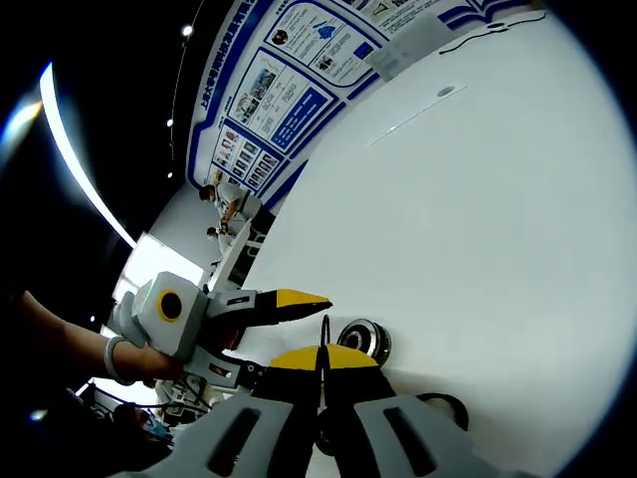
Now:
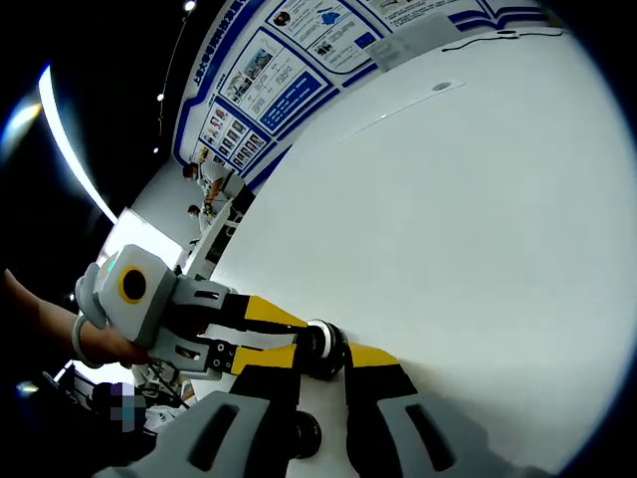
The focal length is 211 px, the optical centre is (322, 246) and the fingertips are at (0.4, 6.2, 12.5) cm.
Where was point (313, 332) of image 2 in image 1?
[357, 330]
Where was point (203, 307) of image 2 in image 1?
[237, 310]
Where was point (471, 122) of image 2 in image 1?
[476, 125]
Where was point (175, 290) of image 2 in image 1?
[208, 307]
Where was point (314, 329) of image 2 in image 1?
[358, 327]
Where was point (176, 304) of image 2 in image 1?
[211, 317]
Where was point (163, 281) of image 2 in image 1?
[197, 301]
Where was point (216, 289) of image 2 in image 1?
[246, 294]
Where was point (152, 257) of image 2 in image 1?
[185, 281]
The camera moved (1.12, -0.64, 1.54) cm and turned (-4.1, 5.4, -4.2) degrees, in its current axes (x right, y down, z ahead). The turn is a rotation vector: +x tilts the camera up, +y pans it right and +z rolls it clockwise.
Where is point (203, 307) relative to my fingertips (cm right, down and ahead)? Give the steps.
In image 1: (237, 310)
Lens distortion: too large to triangulate
Estimated depth ≈ 14.6 cm
Right of the camera ≈ -9.6 cm
Down from the camera ≈ 4.9 cm
Offset = (right, down, depth) − fingertips = (-9.6, 4.9, 14.6) − (0.4, 6.2, 12.5) = (-10.0, -1.3, 2.1) cm
If I closed now, would that point be between the fingertips? no
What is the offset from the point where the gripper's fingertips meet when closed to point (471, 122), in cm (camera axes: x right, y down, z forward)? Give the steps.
In image 1: (476, 125)
Lens distortion: too large to triangulate
Estimated depth ≈ 15.7 cm
Right of the camera ≈ 16.2 cm
Down from the camera ≈ -13.4 cm
Offset = (right, down, depth) − fingertips = (16.2, -13.4, 15.7) − (0.4, 6.2, 12.5) = (15.8, -19.6, 3.2) cm
If I closed now, would that point be between the fingertips? no
